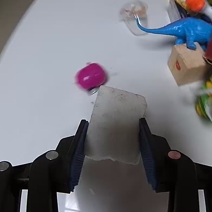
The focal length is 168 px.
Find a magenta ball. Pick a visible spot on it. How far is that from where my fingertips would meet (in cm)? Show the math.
Where the fingertips would meet: pixel (113, 127), depth ≈ 13.1 cm
Magenta ball: pixel (91, 76), depth ≈ 17.8 cm
Forward = object depth - fingertip depth = 17.8 - 13.1 = 4.7 cm
Right of the fingertips ≈ -2.3 cm
Down from the fingertips ≈ -4.3 cm
Straight-line distance = √(forward² + right² + down²) = √(4.7² + (-2.3)² + (-4.3)²) = 6.8 cm
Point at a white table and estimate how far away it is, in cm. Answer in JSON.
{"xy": [47, 38], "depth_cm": 24.0}
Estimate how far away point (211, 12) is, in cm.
17.5
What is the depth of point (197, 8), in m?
0.169
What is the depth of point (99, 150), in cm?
10.8
